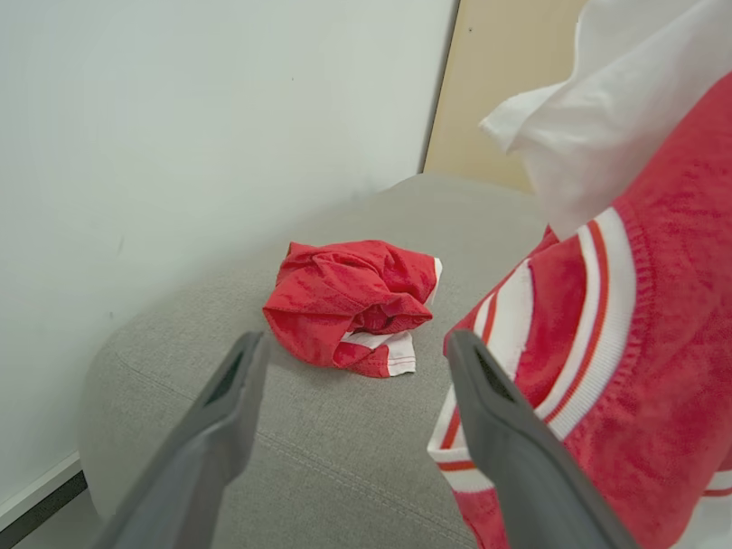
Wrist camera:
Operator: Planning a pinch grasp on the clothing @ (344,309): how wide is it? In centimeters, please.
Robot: That'd be about 14.5 centimeters.
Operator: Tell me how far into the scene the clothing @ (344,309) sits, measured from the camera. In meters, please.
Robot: That's 0.380 meters.
